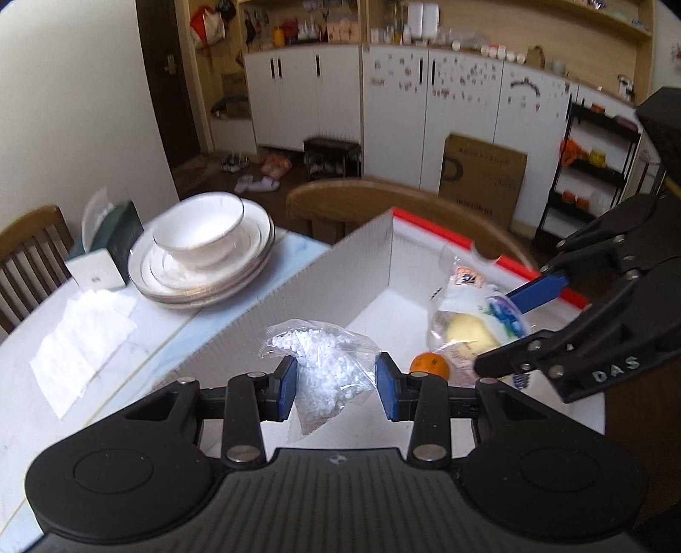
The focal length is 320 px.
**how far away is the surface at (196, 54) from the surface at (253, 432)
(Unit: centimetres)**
Around 317.2 cm.

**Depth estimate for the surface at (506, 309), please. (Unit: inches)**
Around 6.8 in.

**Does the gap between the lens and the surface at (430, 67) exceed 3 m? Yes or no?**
No.

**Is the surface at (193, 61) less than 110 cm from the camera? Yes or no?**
No.

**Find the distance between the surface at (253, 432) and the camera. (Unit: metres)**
Around 0.068 m.

